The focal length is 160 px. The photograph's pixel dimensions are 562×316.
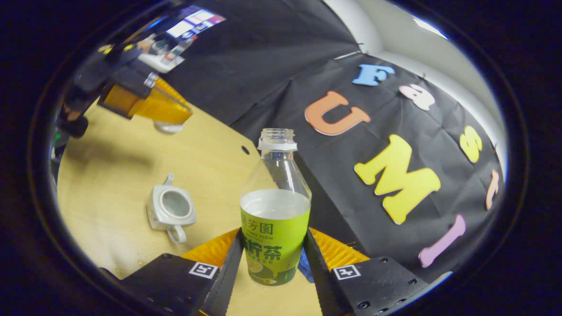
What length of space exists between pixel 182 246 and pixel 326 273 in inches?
9.08

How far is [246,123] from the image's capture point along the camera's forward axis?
103.9 centimetres

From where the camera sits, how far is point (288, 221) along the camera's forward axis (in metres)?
0.102

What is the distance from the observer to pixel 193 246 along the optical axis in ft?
0.642

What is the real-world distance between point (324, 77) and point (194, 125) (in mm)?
1007

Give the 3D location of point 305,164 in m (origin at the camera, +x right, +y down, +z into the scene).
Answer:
(0.119, 0.037, 0.743)

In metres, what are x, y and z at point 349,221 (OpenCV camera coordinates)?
(0.277, 0.288, 0.529)

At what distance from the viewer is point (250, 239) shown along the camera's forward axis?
4.28 inches

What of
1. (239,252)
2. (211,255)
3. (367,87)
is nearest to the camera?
(211,255)

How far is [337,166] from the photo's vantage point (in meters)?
0.674

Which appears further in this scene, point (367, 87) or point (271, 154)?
point (367, 87)

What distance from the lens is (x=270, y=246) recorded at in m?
0.104

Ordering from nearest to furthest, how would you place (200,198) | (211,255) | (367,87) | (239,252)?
(211,255) < (239,252) < (200,198) < (367,87)

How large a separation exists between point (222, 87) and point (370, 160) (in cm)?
96.0

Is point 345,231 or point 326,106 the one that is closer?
point 345,231

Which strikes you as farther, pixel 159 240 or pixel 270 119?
pixel 270 119

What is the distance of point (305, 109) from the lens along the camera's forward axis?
924mm

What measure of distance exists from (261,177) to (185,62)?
1.165 meters

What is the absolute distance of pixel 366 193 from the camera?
0.558 metres

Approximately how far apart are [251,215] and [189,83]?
1185mm

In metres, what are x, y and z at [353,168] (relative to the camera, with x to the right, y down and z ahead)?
(0.327, 0.048, 0.637)

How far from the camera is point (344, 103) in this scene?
2.771 ft

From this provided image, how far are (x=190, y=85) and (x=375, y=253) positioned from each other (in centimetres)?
153.1
